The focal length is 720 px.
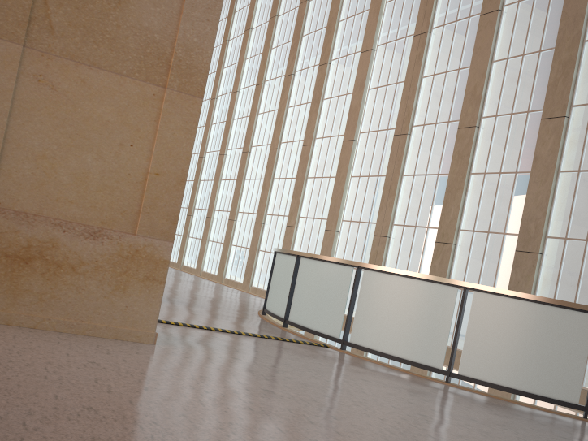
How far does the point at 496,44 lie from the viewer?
2142 cm

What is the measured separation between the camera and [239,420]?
6.55 metres

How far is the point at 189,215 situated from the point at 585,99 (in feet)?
89.7

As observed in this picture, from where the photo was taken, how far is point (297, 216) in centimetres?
3000

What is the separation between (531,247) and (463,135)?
4684 millimetres

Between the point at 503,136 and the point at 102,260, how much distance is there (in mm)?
13991

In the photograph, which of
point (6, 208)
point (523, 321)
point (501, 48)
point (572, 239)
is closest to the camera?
point (6, 208)

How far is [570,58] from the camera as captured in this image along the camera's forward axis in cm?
1864

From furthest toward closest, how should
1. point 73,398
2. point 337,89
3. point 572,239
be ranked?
1. point 337,89
2. point 572,239
3. point 73,398

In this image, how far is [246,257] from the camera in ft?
111

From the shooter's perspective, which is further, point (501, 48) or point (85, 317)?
point (501, 48)

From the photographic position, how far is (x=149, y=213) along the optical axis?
985 centimetres

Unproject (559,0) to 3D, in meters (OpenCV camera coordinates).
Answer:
(7.06, -5.86, 19.63)

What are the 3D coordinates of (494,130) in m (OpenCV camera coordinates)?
(5.68, -2.55, 20.74)

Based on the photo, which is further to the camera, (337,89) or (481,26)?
(337,89)

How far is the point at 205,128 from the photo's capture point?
139 ft

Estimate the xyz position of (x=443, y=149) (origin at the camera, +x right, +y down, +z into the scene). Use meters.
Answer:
(4.62, -2.19, 22.59)

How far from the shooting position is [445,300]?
1260 cm

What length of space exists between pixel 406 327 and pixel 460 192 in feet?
30.1

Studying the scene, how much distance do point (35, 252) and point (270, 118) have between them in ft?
86.1

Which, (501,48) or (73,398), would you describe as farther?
(501,48)

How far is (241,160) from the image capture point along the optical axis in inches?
1439

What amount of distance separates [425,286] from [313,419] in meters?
6.09
